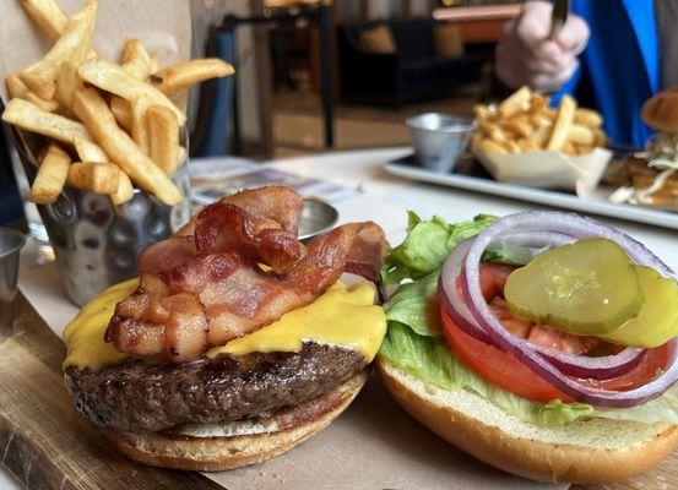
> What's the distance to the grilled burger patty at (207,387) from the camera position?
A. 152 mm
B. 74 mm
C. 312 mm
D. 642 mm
C. 312 mm
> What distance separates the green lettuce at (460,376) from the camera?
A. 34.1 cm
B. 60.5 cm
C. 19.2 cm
A. 34.1 cm
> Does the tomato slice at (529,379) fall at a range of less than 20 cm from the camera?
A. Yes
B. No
B. No
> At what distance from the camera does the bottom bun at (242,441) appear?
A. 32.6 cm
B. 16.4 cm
A. 32.6 cm
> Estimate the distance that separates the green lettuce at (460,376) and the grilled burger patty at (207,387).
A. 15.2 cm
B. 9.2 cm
B. 9.2 cm
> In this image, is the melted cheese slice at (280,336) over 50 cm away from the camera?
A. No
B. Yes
A. No
